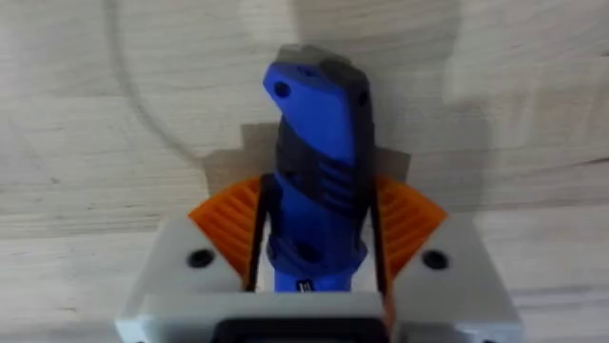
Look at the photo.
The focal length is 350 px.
At what distance from the camera does pixel <304, 285> appear? A rough figure will do.
Answer: approx. 197 millimetres
Which sits further from the lens, pixel <143, 190> or pixel <404, 41>?
Answer: pixel <143, 190>
Say whether pixel <180, 196> is located less than 90 millimetres from the camera that shot this.
Answer: nope
Tell me the depth offset from pixel <270, 103> to pixel <585, 225>. A rough figure will do.
Answer: approx. 48 millimetres
Tell me how far into the scene pixel <108, 128> sits, measured from the camera. A rough figure will do.
Answer: approx. 181 millimetres
If you measured straight from pixel <108, 128> to pixel <404, 41> with a ruler, what would you get? A rough figure will do.
Answer: approx. 154 millimetres
